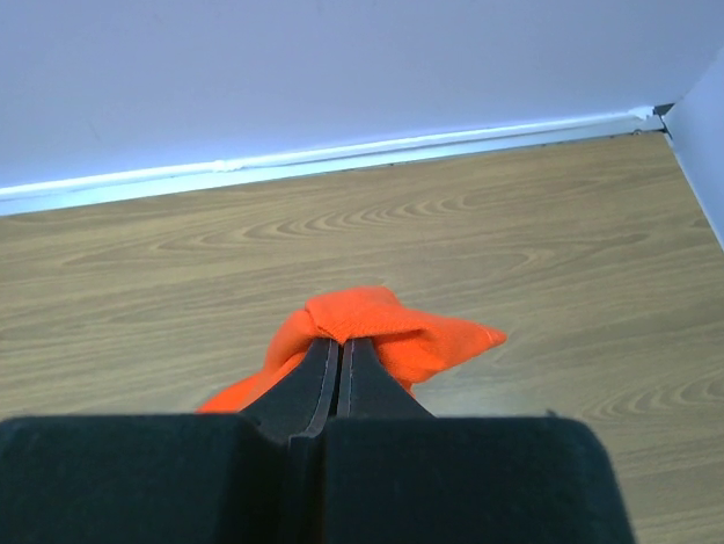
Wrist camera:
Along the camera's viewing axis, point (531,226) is 19 in out.
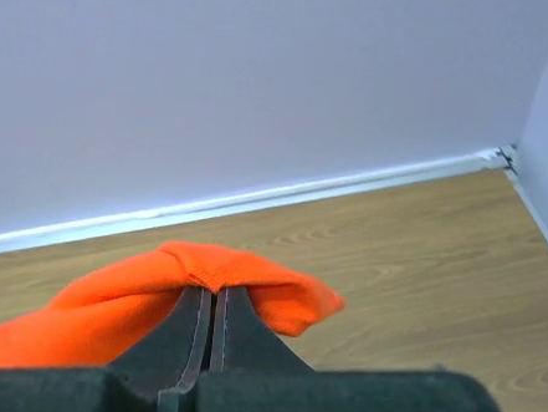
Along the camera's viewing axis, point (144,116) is 24 in out.
